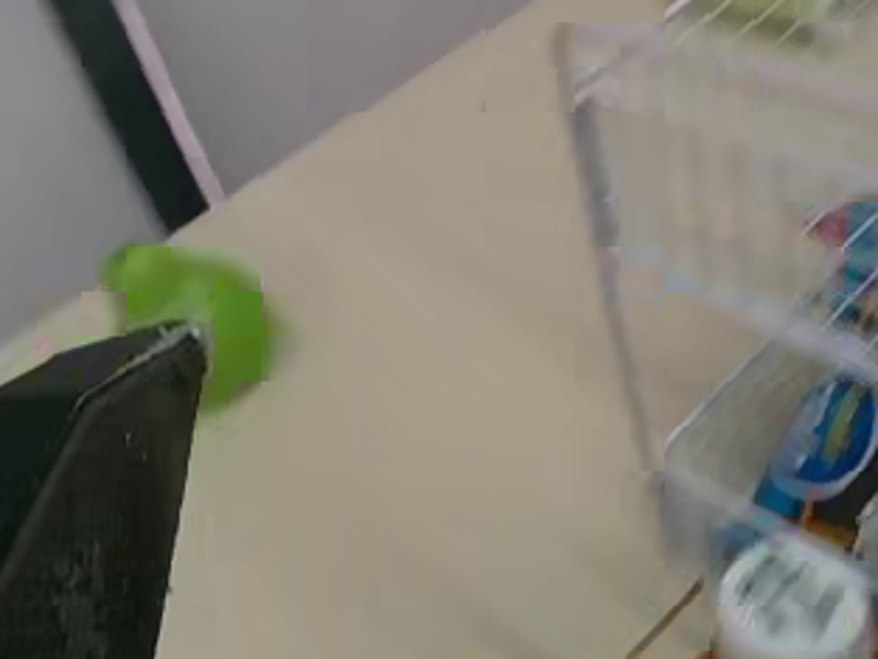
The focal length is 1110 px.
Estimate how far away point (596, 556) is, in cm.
40.6
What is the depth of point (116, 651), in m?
0.076
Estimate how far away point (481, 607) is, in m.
0.403
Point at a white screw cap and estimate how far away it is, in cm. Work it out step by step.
Position in the image: (795, 609)
Edges: (719, 628), (873, 628)
Size in pixels = 873 - 719 = 154 px
Real size ≈ 3.0 cm
Depth = focal length · real size / size in pixels = 1110 · 3.0 / 154 = 21.6 cm
